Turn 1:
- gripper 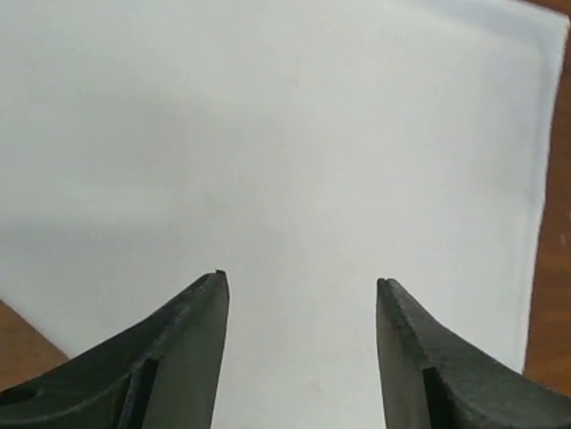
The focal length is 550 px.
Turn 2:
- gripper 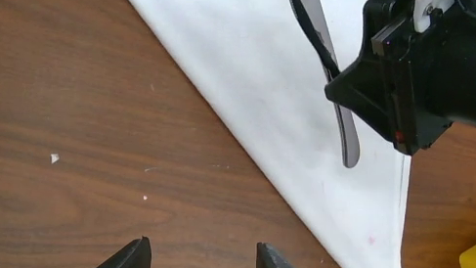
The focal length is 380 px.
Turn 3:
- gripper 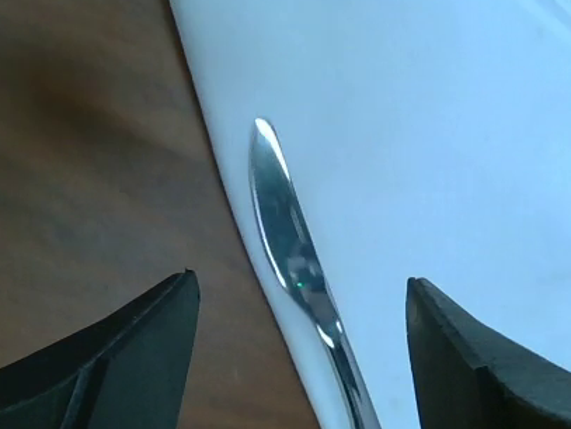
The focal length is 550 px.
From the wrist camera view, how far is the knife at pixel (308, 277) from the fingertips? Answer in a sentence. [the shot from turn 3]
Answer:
The Euclidean distance from the gripper fingertips to the knife at pixel (308, 277) is 112 millimetres.
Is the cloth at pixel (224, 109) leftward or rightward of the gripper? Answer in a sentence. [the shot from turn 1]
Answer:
To line up with the cloth at pixel (224, 109), the gripper must shift left.
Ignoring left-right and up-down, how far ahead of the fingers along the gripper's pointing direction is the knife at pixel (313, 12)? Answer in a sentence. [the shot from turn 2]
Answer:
The knife at pixel (313, 12) lies ahead of the gripper tips, along the gripper axis, by 189 millimetres.
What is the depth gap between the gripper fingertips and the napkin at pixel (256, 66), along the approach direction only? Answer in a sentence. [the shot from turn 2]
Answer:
The axial distance from the jaws to the napkin at pixel (256, 66) is 259 millimetres.
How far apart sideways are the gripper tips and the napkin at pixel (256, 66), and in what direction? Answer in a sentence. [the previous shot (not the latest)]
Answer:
Laterally, the napkin at pixel (256, 66) lies away from the gripper tips by 43 millimetres right.
